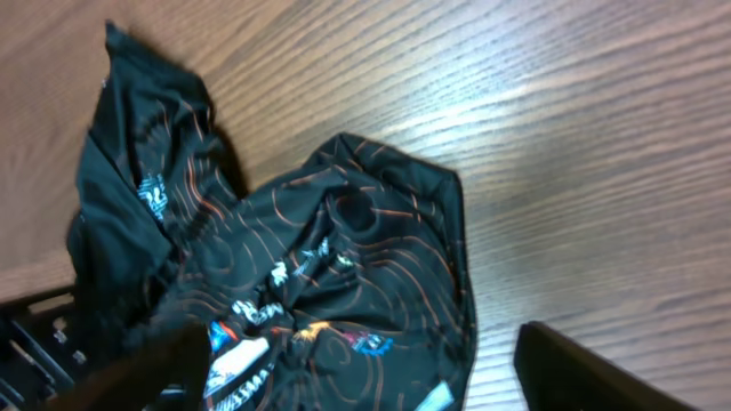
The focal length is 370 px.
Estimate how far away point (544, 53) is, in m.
0.233
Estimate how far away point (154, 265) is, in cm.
33.3
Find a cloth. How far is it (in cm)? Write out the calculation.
Position in the image: (313, 266)
Edge pixels: (78, 182), (474, 353)
Span in pixels = √((474 - 78)² + (353 - 182)²) = 431 px
Real span ≈ 37.3 cm
Depth = focal length · real span / span in pixels = 370 · 37.3 / 431 = 32.0 cm
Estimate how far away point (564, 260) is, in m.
0.252
